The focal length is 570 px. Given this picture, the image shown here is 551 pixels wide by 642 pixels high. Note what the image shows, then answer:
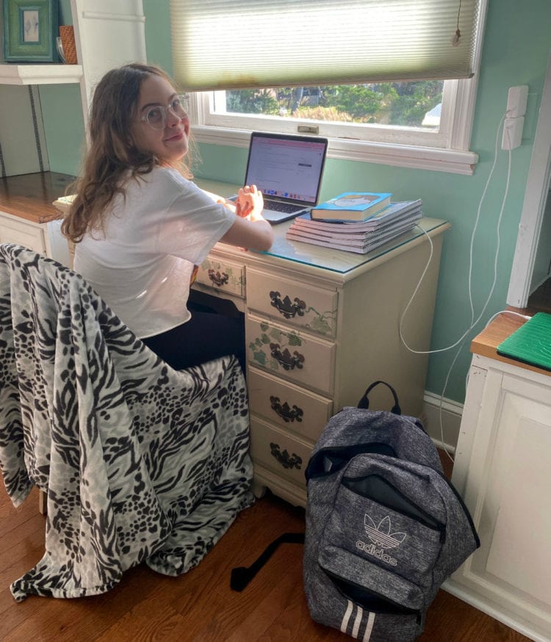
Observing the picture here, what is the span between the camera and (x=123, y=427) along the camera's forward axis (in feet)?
4.34

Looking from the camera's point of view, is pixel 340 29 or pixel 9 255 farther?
pixel 340 29

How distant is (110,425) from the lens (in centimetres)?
130

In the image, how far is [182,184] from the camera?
1347mm

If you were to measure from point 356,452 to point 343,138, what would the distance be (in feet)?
3.56

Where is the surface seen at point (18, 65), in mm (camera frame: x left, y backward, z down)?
(948, -2092, -942)

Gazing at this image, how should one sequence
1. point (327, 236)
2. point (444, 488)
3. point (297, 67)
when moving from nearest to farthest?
point (444, 488), point (327, 236), point (297, 67)

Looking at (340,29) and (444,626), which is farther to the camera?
(340,29)

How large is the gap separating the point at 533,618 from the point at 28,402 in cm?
133

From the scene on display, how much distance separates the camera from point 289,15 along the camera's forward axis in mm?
1839

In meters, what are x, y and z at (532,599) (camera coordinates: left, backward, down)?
(-0.59, -1.30, 0.64)

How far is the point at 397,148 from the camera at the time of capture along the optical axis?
1742 millimetres

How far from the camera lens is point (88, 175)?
142cm

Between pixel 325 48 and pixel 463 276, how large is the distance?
33.0 inches

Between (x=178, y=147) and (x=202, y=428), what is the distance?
0.78 m

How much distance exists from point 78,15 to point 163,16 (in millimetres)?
314

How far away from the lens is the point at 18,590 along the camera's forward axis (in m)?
1.45

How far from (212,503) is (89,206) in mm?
931

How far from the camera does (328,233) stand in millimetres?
1479

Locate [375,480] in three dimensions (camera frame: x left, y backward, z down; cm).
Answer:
(-22, -125, 35)

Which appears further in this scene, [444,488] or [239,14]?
[239,14]

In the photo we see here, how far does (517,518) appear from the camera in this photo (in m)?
1.24

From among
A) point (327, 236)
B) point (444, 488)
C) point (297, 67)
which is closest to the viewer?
point (444, 488)
